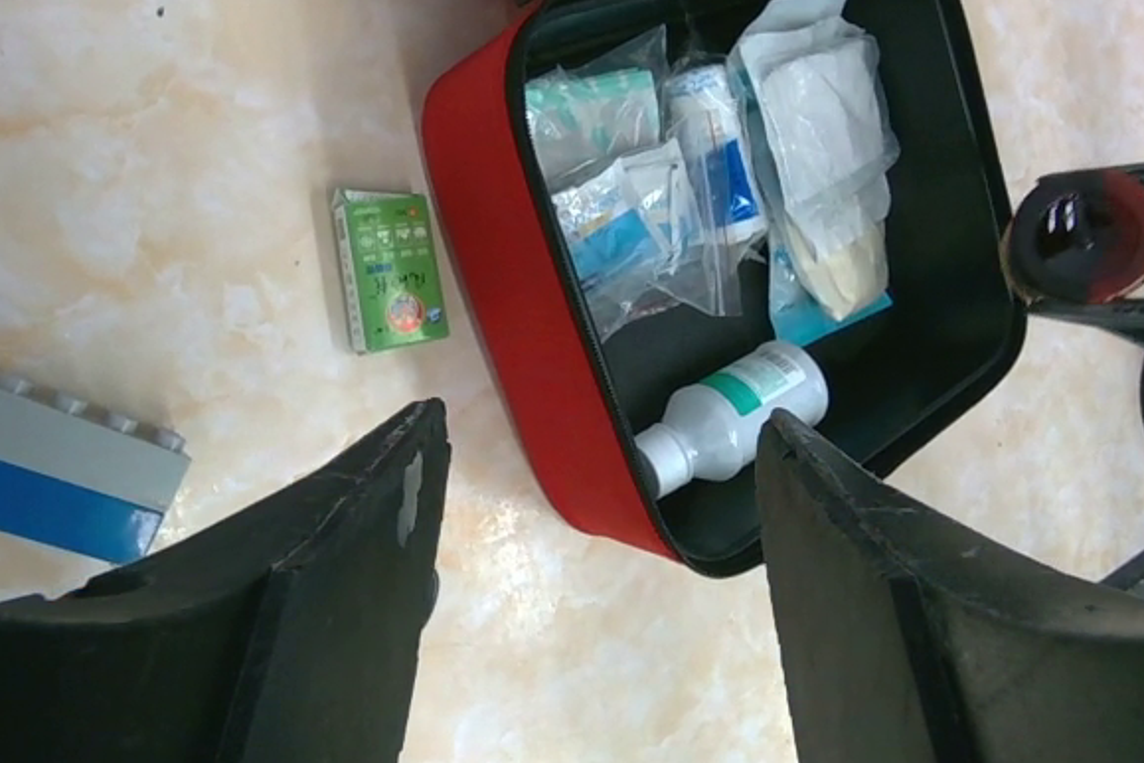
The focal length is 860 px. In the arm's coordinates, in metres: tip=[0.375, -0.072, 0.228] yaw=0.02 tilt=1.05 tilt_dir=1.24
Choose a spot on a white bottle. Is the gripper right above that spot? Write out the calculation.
White bottle: at (700, 443)
Where the gripper would land: (315, 407)
Offset right in the picture ≈ 0.156 m
Offset up in the picture ≈ -0.016 m
Picture right, in the arm's axes = (cos(yaw), sin(yaw)) = (cos(0.02), sin(0.02)) = (1.000, 0.020)
Picture up, in the arm's axes = (-sin(yaw), cos(yaw)) = (-0.020, 1.000)
Move = offset right × picture right + offset up × picture up = 0.156 × (1.000, 0.020) + (-0.016) × (-0.020, 1.000) = (0.156, -0.013) m
Goal = tip + move = (0.375, -0.072) + (0.156, -0.013) = (0.531, -0.085) m
Distance to move = √(0.156² + (-0.013)²) = 0.157 m
Lined up (within 0.02 m)? 0.157 ≥ 0.02, so no
